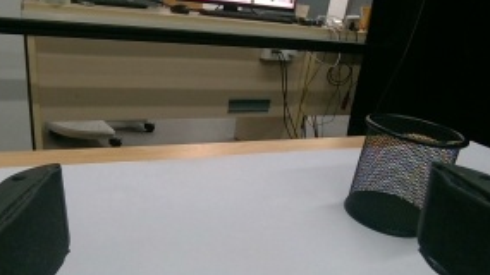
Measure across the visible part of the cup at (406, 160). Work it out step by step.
True size ≈ 12.4 cm
Opposite edges: (385, 232), (420, 118)
Apparent size = √((420 - 385)² + (232 - 118)²) = 119 px
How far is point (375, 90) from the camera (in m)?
1.503
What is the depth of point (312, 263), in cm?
30.5
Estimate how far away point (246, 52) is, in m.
1.571
